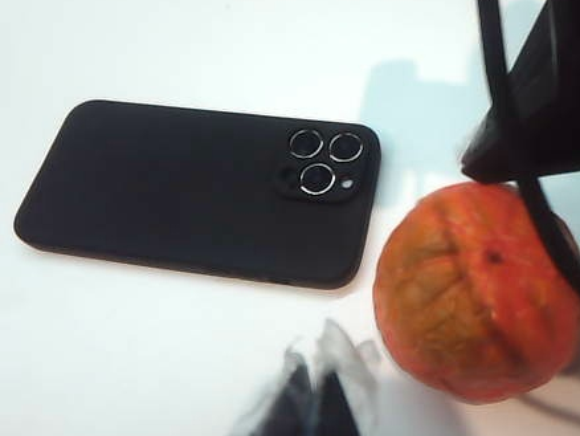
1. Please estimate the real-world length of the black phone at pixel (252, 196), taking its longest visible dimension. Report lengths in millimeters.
around 163 millimeters
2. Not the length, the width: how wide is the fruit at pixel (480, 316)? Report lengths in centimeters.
around 6.0 centimeters
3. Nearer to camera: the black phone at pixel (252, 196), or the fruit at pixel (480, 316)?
the fruit
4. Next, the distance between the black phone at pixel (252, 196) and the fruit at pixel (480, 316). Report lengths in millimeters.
around 132 millimeters
